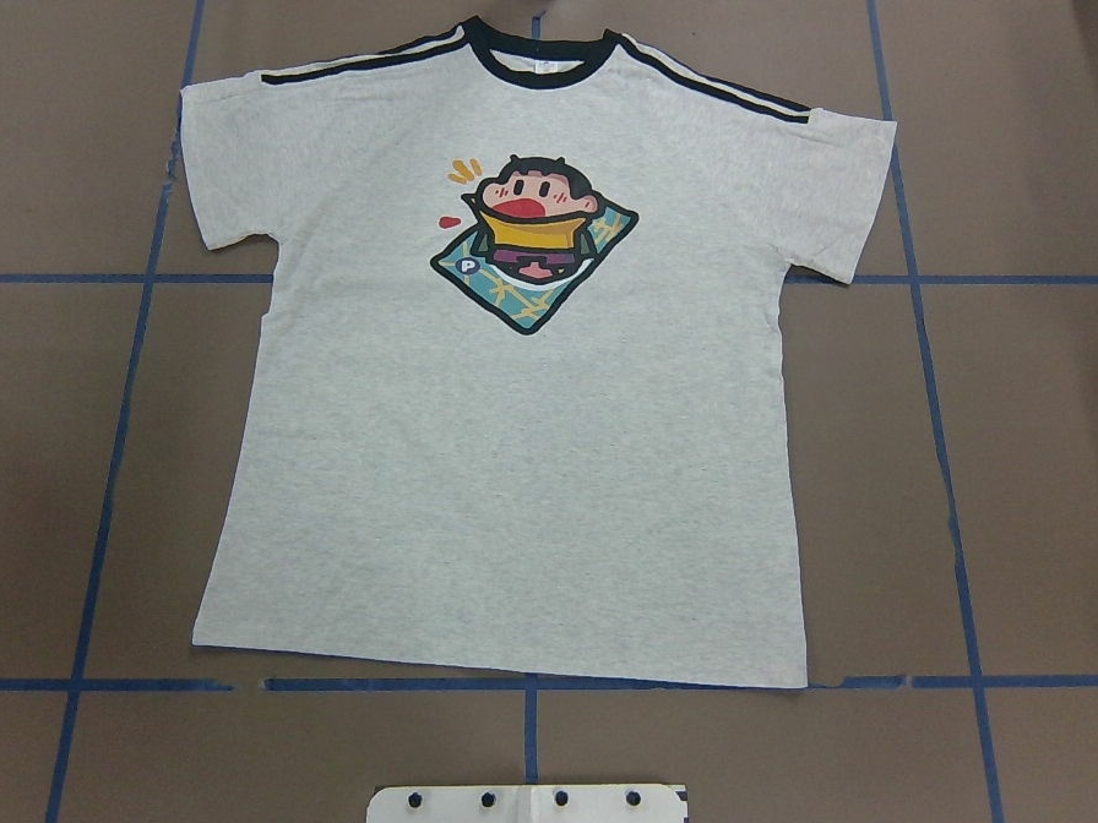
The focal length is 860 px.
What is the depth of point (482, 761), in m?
0.737
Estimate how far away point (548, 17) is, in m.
1.019
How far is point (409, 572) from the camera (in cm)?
79.0
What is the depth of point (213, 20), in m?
1.012
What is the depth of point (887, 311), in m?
0.892
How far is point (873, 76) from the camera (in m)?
0.995
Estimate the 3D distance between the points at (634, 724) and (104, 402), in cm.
59.5
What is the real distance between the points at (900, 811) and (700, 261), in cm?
54.1
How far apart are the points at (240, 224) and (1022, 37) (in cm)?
93.2
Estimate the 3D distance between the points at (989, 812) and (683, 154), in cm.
69.6
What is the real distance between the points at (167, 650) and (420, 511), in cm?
25.2
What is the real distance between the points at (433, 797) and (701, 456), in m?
0.385
